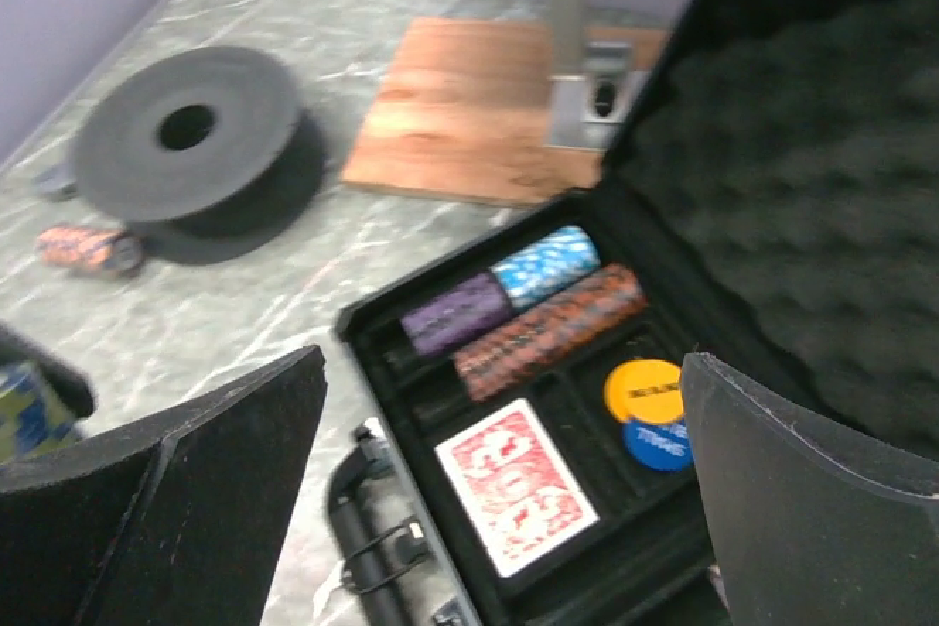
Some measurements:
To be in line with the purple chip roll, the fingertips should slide 0.03 metres to the left.
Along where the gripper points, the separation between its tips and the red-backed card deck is 0.08 metres.
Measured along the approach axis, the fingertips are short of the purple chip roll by 0.18 metres.
